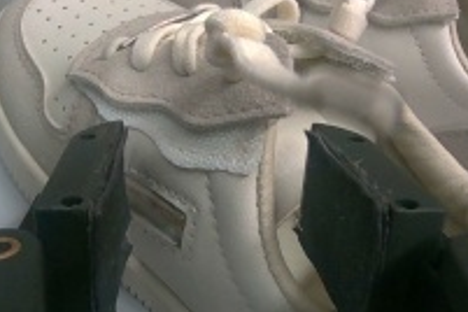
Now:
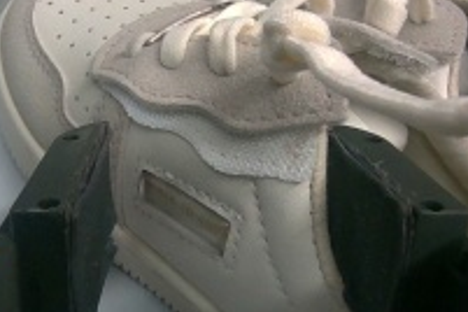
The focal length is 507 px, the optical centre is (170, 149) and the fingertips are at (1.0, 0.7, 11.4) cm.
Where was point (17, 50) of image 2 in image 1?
[5, 54]
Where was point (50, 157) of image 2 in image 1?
[68, 155]
